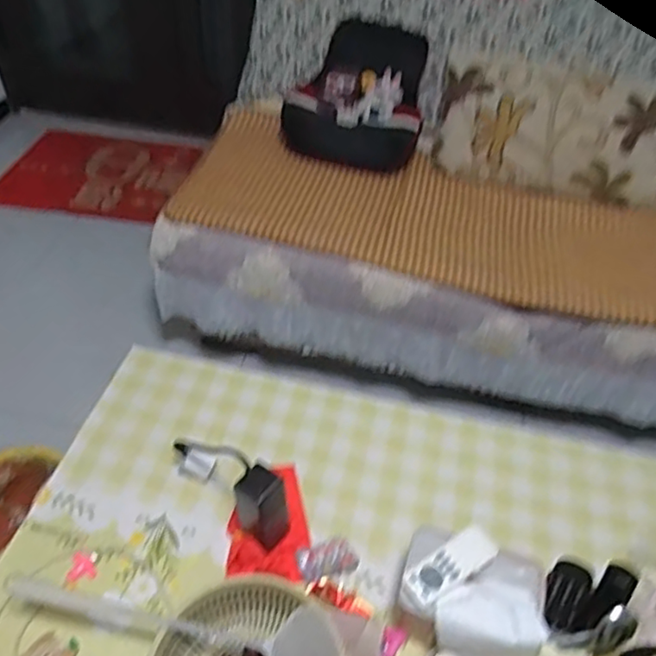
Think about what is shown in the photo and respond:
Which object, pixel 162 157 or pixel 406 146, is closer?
pixel 406 146

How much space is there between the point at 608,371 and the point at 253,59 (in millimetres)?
1343

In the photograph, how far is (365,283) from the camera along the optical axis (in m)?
1.430

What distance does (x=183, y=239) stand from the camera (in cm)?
147.5

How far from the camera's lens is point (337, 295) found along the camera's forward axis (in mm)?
1451

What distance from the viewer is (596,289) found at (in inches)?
58.01

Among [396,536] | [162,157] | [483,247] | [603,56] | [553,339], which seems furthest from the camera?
[162,157]

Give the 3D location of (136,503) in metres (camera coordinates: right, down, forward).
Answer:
(-0.282, 0.259, 0.909)

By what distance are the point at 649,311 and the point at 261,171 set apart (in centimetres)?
103.4

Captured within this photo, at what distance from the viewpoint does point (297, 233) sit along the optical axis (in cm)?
149.2

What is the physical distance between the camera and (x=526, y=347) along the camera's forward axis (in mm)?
1442

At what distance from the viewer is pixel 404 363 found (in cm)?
157.0

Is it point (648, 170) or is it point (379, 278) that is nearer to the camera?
point (379, 278)

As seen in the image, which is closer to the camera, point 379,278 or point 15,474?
point 15,474

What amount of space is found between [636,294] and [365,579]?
1.008 meters

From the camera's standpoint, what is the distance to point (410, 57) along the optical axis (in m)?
1.749

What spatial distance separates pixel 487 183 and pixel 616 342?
1.859 feet

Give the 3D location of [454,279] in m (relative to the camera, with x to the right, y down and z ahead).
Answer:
(0.294, -0.114, 1.426)

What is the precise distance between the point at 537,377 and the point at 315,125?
0.913 m

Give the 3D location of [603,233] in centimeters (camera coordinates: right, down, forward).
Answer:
(72.5, -24.9, 161.1)

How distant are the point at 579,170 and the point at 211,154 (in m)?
1.003

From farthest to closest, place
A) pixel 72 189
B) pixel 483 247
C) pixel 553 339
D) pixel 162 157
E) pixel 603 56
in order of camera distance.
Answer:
1. pixel 162 157
2. pixel 72 189
3. pixel 603 56
4. pixel 483 247
5. pixel 553 339

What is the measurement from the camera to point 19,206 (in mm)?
2157
